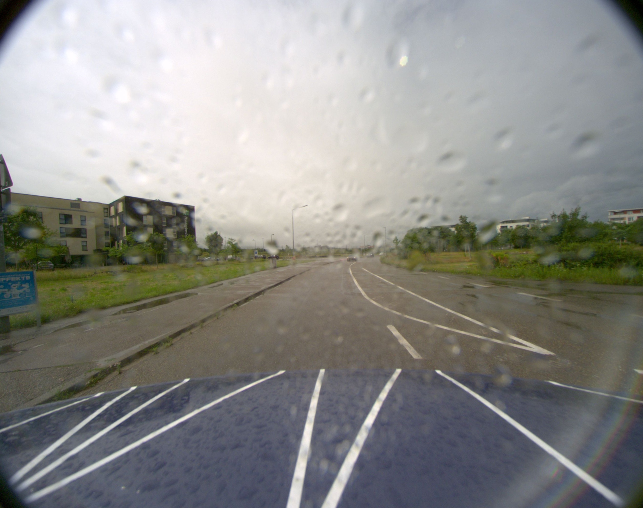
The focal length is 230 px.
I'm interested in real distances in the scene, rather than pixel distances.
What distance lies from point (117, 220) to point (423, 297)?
73.2 meters

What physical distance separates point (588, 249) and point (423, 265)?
1201cm

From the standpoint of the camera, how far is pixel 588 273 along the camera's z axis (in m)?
11.5

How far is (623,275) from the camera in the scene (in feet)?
34.2

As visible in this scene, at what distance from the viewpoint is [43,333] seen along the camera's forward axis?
506 centimetres

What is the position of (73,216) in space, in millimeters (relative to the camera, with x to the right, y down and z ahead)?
(-57546, -9300, 52038)

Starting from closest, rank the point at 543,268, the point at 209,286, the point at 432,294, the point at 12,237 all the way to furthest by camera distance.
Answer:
the point at 432,294 < the point at 209,286 < the point at 543,268 < the point at 12,237

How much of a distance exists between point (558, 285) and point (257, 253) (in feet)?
199

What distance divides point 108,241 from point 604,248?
85.4m

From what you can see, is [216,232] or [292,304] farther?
[216,232]

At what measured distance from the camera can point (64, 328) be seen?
5.39m

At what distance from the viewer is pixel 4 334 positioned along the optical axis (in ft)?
15.3

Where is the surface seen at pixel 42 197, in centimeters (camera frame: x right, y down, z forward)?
(-6247, -1323, 5036)

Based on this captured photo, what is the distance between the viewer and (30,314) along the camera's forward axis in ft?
16.1

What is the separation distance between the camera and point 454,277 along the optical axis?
1643cm

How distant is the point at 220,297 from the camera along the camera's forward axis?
875cm

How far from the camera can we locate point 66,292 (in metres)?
10.7

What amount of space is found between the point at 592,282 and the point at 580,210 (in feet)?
19.1

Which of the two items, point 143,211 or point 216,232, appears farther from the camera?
point 143,211

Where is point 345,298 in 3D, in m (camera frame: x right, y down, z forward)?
(0.89, 1.62, 8.85)

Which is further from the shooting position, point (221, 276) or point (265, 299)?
point (221, 276)

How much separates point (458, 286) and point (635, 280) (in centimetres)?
721

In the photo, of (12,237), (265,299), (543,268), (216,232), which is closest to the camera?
(265,299)
